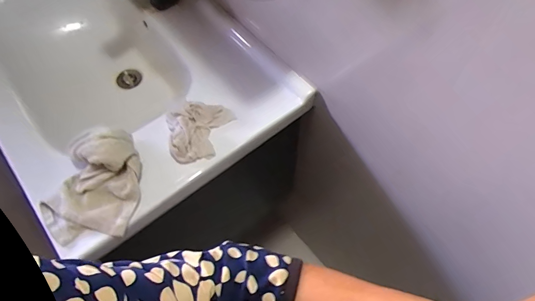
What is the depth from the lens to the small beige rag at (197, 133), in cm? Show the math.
Edge pixels: (165, 118), (235, 118)
Real size parallel to the image plane ≈ 11.8 cm
Apparent size = 235 - 165 = 70 px
Focal length ≈ 370 px
Depth = focal length × real size / apparent size = 370 × 11.8 / 70 = 62.4 cm
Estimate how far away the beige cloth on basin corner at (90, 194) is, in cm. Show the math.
Edge pixels: (107, 128), (108, 235)
Real size parallel to the image plane ≈ 16.3 cm
Apparent size = √((108 - 107)² + (235 - 128)²) = 107 px
Depth = focal length × real size / apparent size = 370 × 16.3 / 107 = 56.4 cm
